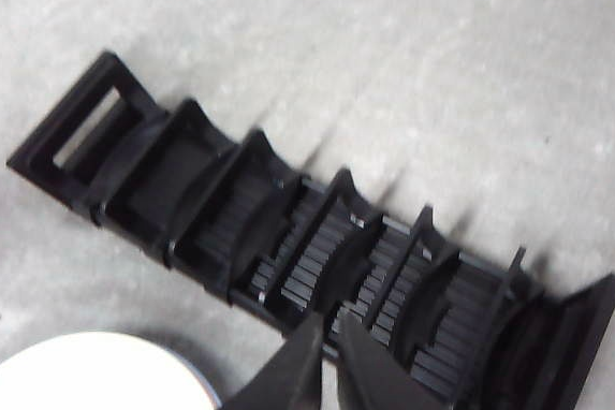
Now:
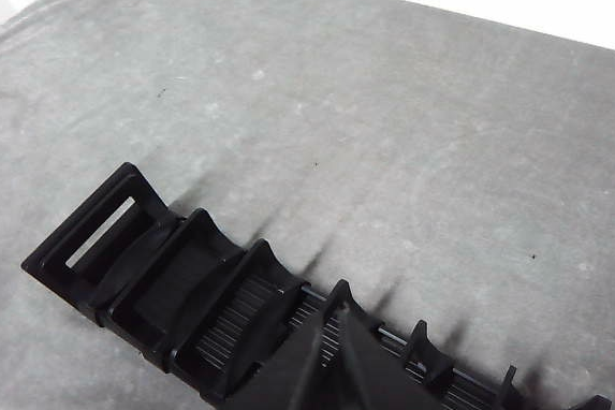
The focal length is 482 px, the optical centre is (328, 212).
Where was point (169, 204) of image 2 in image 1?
[156, 98]
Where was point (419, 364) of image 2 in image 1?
[424, 252]
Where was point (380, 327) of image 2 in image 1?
[384, 217]
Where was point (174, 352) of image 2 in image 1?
[172, 245]
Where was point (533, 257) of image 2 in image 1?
[547, 140]
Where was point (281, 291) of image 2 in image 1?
[281, 187]
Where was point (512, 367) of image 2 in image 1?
[521, 248]
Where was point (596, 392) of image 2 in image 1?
[607, 271]
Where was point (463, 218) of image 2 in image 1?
[472, 102]
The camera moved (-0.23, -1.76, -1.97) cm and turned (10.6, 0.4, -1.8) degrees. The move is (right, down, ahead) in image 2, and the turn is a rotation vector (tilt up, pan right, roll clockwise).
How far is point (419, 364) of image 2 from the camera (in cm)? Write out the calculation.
In image 1: (424, 252)
Lens distortion: small
Corrected for the turn = (424, 252) rotated by (-10.6, -0.4, 1.8) degrees = (421, 347)
Shift in y = 347 - 364 = -17 px
Pixels from centre = 347 - 212 = 135 px
Depth = (focal length * move down - pixels from centre * move ahead) / shift = (482 * (-1.76) - 135 * (-1.97)) / (-17) = (-848.32 - (-265.95)) / (-17) = -582.37 / (-17) = 34.3 cm
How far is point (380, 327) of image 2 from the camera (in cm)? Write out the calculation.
In image 1: (384, 217)
Lens distortion: small
Corrected for the turn = (384, 217) rotated by (-10.6, -0.4, 1.8) degrees = (380, 309)
Shift in y = 309 - 327 = -18 px
Pixels from centre = 309 - 212 = 97 px
Depth = (focal length * move down - pixels from centre * move ahead) / shift = (482 * (-1.76) - 97 * (-1.97)) / (-18) = (-848.32 - (-191.09)) / (-18) = -657.23 / (-18) = 36.5 cm
